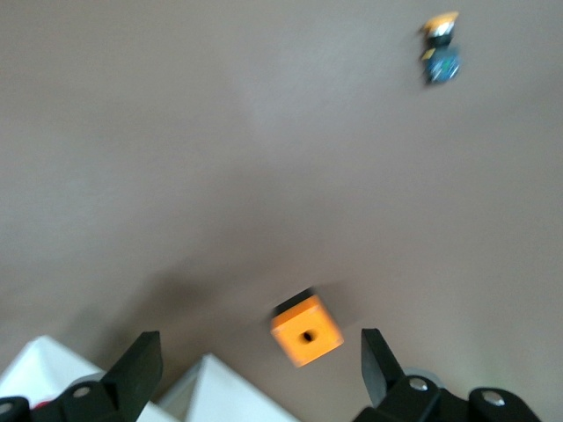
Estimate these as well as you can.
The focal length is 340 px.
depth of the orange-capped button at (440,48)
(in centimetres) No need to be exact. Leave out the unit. 45
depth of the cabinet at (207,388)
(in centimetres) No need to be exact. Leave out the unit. 51
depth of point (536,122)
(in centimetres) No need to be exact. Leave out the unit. 50
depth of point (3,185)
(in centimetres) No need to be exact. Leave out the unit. 51
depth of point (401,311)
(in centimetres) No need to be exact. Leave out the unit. 57
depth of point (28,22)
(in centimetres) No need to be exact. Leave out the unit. 45
